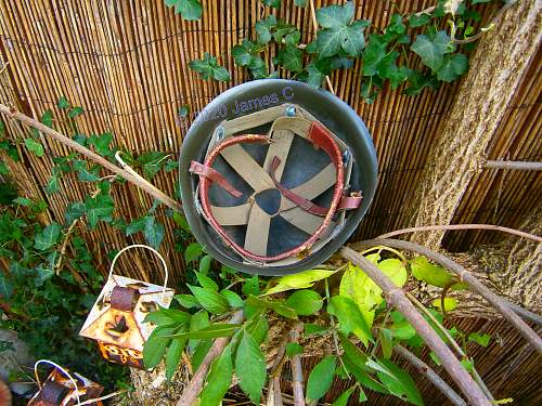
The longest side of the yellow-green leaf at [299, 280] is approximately 3.8 in.
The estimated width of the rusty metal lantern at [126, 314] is 3.4 in.
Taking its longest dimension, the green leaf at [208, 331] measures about 3.5 in.
